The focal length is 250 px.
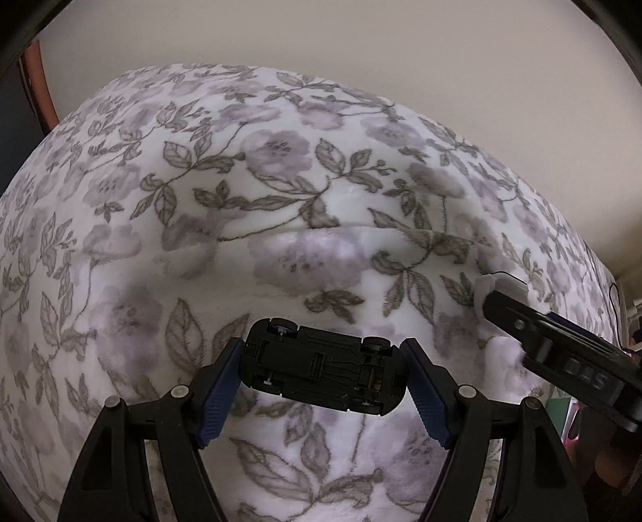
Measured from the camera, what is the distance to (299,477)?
0.342 ft

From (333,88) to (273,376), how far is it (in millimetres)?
347

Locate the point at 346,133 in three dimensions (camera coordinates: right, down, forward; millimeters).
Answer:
(27, -134, 237)

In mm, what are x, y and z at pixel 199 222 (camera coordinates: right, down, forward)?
(-89, -29, 166)

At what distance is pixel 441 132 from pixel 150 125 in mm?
370

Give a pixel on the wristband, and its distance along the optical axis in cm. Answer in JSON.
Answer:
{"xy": [485, 288], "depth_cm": 15.9}

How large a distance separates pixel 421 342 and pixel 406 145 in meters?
0.208

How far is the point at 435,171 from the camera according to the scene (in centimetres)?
23.5

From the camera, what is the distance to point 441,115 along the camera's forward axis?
28.7 centimetres

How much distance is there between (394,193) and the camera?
0.675 ft

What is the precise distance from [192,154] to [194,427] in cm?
22.1

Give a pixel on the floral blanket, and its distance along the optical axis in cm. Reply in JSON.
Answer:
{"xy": [281, 208], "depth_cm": 18.2}

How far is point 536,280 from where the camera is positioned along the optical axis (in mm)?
197

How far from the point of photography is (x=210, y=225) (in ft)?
0.548

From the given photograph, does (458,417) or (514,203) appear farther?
(514,203)

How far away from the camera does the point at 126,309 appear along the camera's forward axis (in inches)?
5.05

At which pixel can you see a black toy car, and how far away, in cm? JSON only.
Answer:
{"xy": [322, 369], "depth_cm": 9.8}

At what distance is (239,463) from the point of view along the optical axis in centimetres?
10.3

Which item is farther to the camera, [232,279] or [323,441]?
[232,279]
